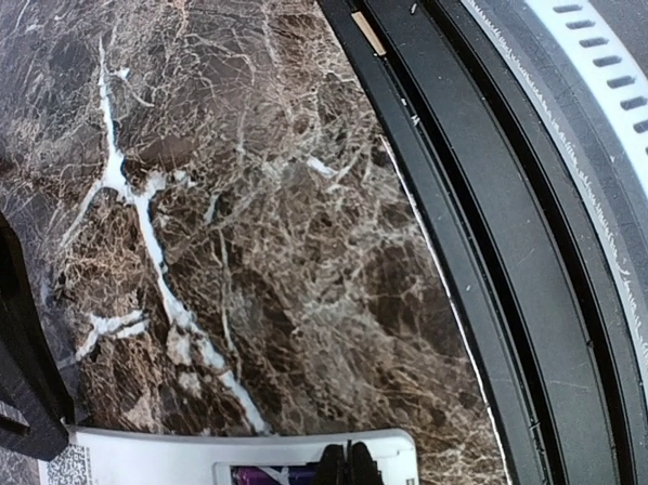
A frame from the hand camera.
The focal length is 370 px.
lateral correction for the QR label at (70, 484) - Left 4.2 inches
pre-approach end effector alignment for the purple battery at (254, 481) - Left 1.1 inches / down 0.5 inches
